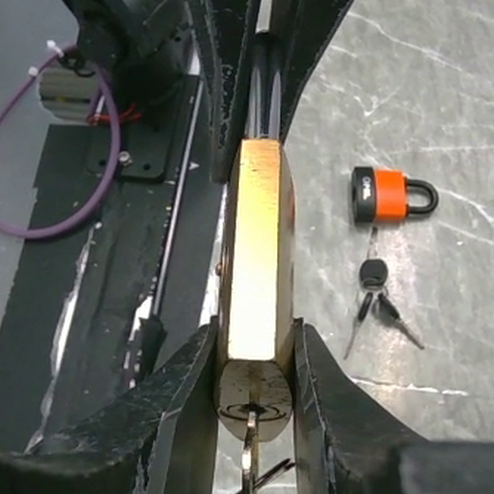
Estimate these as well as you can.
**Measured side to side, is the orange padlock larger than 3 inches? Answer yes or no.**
No.

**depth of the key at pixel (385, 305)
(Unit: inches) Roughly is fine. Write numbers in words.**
Eighteen inches.

